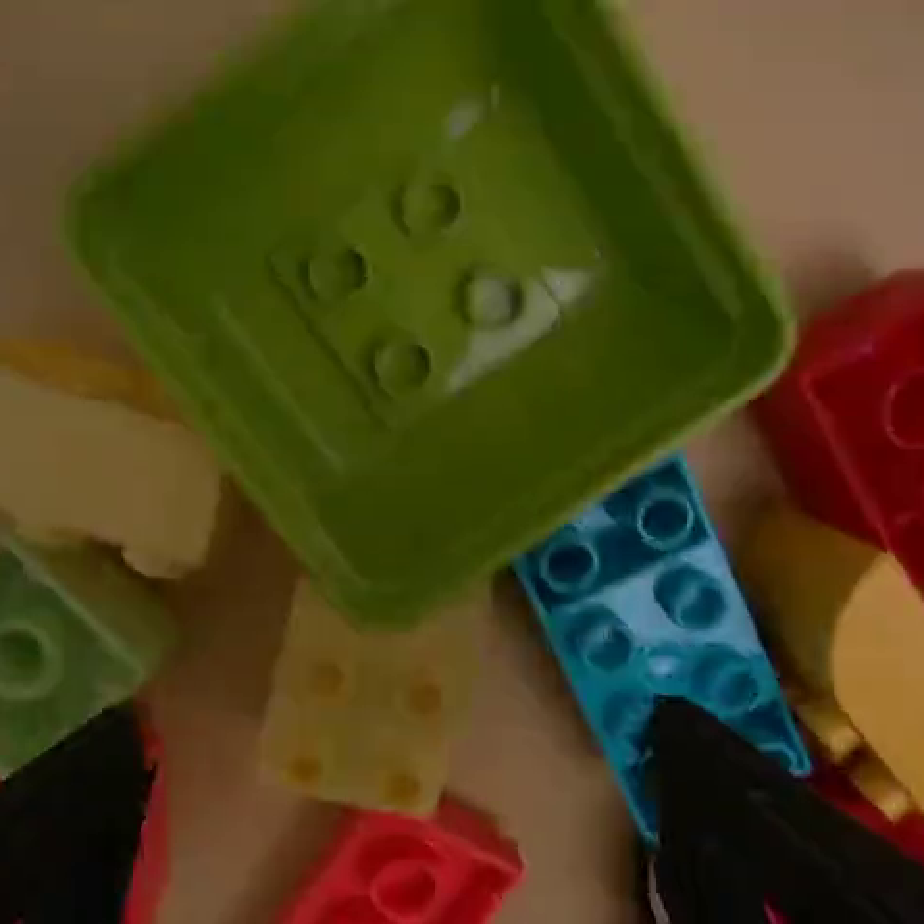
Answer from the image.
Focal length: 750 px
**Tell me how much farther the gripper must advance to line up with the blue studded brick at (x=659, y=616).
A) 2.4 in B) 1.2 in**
B)

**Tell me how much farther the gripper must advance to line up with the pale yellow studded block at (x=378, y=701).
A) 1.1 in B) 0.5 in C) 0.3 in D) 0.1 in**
A)

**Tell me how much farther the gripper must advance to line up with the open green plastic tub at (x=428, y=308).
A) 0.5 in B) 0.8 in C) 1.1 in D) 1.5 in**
D)

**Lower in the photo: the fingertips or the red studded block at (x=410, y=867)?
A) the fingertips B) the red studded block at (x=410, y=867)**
B)

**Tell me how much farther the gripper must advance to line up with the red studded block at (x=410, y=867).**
1.0 in

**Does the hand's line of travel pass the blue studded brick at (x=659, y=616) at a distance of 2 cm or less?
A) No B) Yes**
A)

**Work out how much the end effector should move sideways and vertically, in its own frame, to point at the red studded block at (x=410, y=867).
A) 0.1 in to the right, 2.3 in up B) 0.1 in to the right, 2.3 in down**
B)

